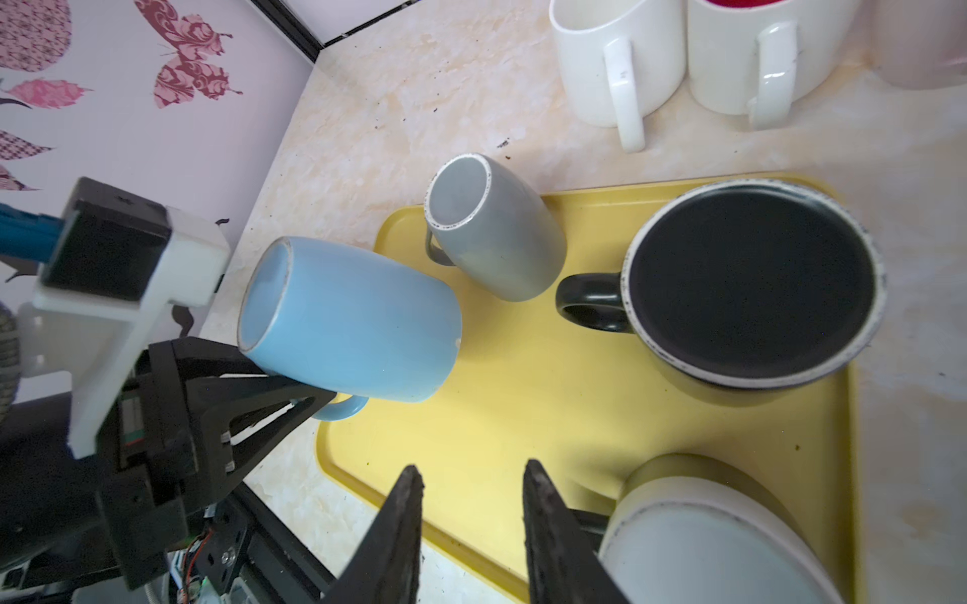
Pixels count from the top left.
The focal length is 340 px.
> Would you say the claw sits to the right of the matte black end mug at (747, 288)? Reply YES or NO.
NO
> The yellow tray at (559, 393) is fixed in place; which horizontal direction should the white mug at (763, 47) be shifted to reach it?
Left
> If the robot picked up the yellow tray at (559, 393) and carried it to the blue mug at (350, 323), would that object end up farther from the camera or closer to it than where it started?
Closer
> State whether the blue mug at (350, 323) appears to the right or left of the fingertips in the image.
Left
> Seen from the camera, does the yellow tray at (559, 393) appear closer or farther than the matte black end mug at (747, 288)?
Farther
